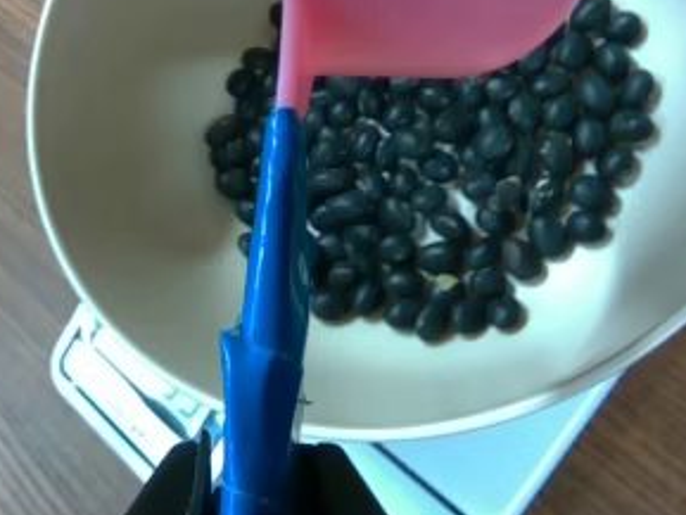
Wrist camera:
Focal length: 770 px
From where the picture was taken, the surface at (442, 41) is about 10.3 cm away.
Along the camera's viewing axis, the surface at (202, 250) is 20.9 cm out.
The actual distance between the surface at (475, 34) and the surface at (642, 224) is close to 9.8 cm.
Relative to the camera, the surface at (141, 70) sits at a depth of 20.6 cm.
